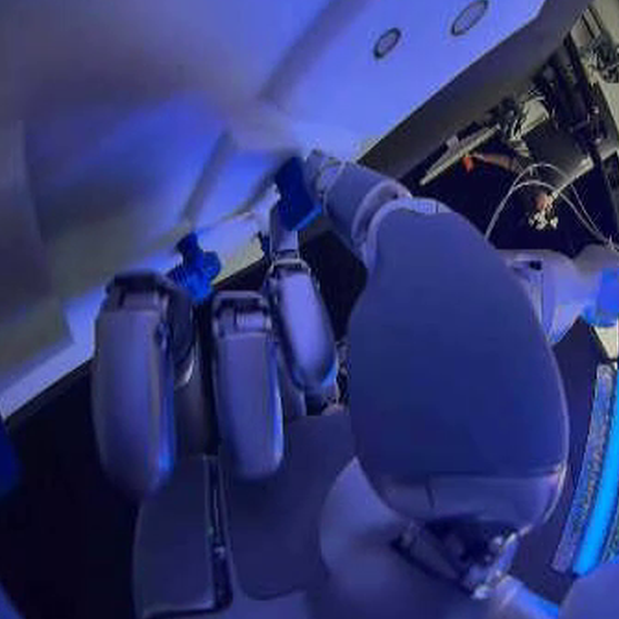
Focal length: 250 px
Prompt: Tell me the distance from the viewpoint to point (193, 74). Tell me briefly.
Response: About 5.0 centimeters.

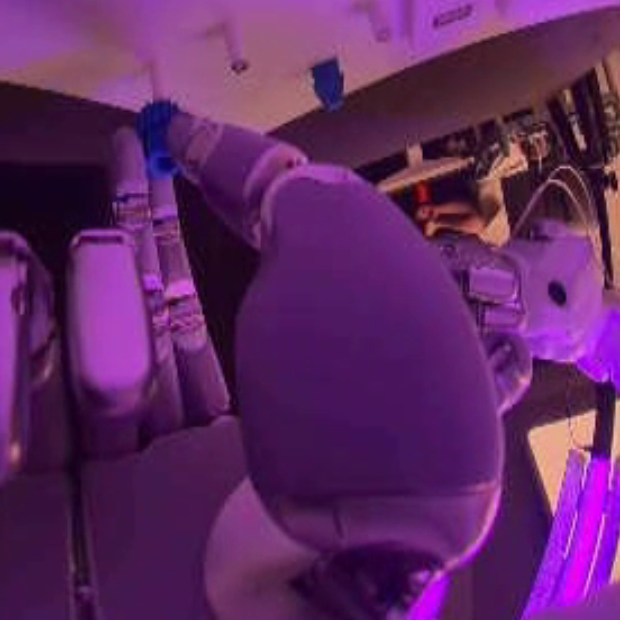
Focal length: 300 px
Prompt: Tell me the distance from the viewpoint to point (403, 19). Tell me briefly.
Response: About 14.0 centimeters.

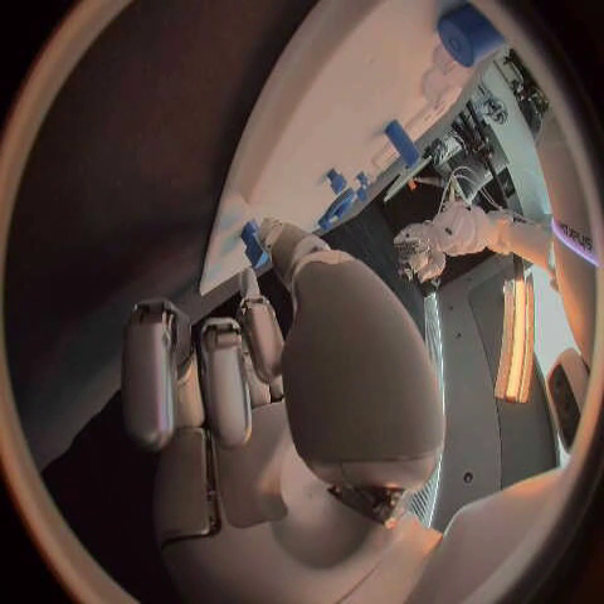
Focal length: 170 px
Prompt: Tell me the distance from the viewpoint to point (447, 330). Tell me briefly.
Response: About 158.1 centimeters.

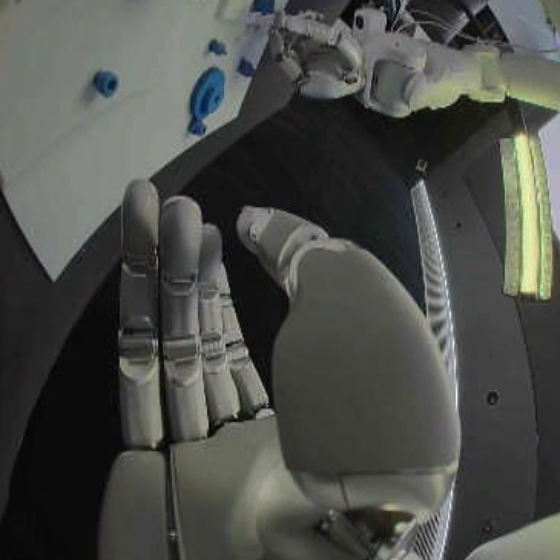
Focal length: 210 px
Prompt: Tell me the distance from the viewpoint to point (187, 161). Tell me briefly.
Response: About 31.8 centimeters.

